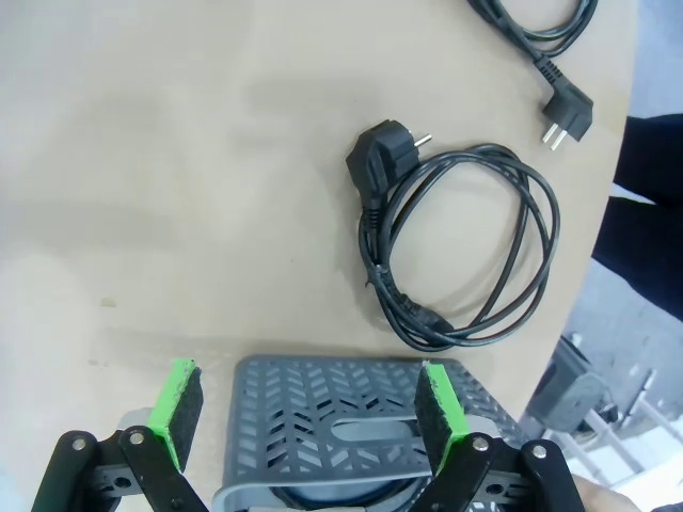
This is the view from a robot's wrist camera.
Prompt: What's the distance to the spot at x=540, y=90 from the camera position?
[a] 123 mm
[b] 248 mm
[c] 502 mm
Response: b

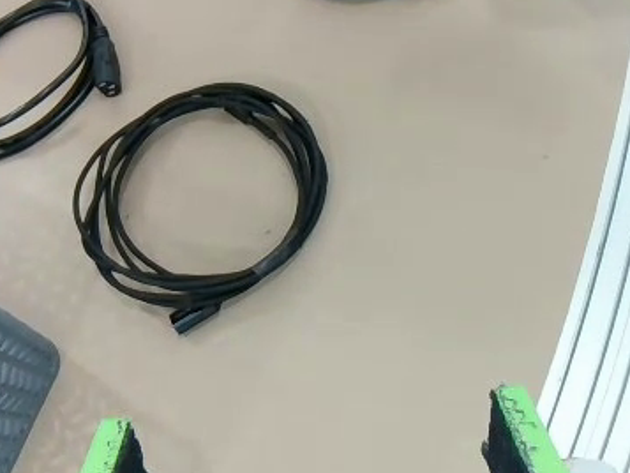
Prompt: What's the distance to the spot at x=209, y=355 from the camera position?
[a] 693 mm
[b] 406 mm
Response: b

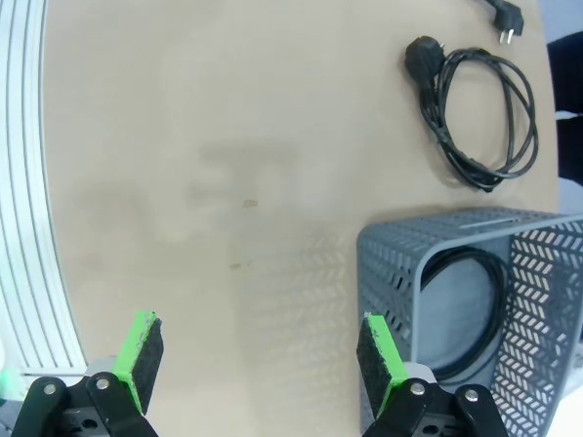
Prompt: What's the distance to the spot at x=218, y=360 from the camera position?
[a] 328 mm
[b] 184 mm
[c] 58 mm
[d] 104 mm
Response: a

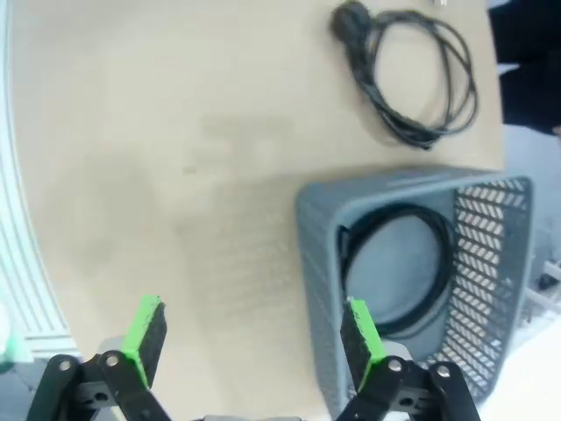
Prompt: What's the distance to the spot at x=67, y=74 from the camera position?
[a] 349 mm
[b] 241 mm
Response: b

